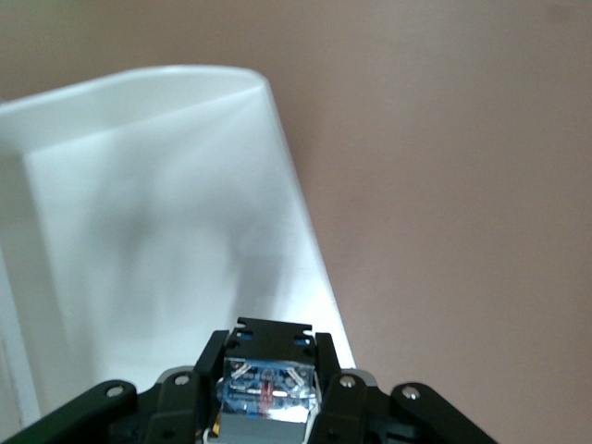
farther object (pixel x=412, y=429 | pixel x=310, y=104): pixel x=310, y=104
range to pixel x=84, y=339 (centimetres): 26.0
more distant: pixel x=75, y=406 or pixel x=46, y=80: pixel x=46, y=80
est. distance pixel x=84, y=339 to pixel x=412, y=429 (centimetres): 25.0
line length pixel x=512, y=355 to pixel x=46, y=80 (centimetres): 63.4
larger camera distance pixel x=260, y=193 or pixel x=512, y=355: pixel x=512, y=355
